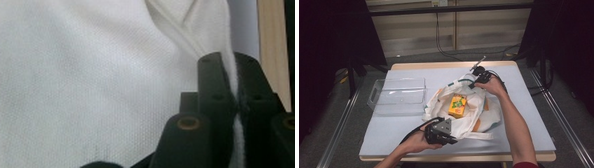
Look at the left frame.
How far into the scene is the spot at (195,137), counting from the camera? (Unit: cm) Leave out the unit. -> 6.8
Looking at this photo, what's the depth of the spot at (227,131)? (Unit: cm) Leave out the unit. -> 7.9
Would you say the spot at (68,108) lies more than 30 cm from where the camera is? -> no
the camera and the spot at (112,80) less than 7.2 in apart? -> yes
